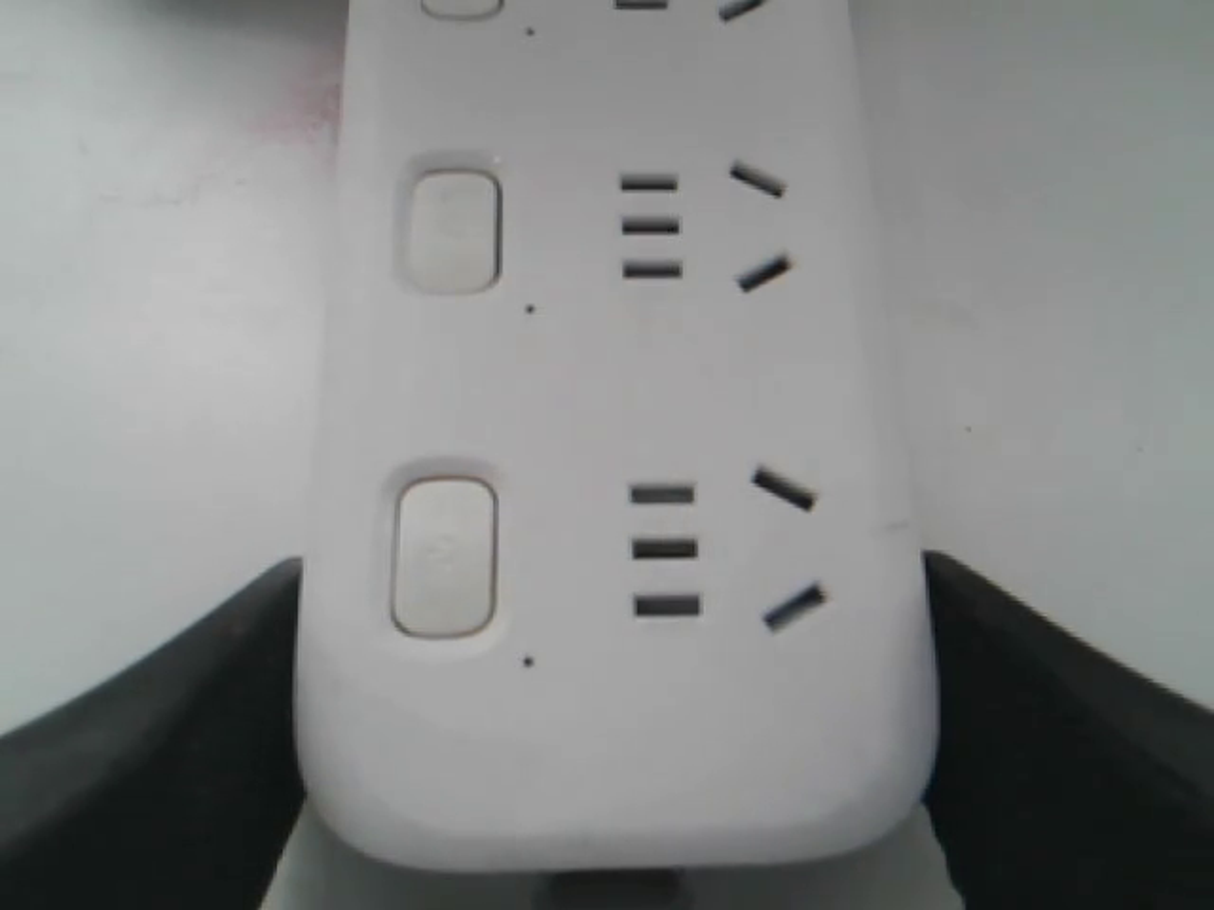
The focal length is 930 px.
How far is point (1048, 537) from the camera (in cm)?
13.5
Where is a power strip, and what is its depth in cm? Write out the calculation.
Position in the image: (613, 626)
Opposite edges: (321, 435), (896, 435)
Span in the image = 896 - 321 = 575 px
Real span: about 6.5 cm
Distance = focal length * real span / span in the image = 930 * 6.5 / 575 = 10.5 cm
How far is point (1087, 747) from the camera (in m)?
0.079
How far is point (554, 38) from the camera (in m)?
0.122
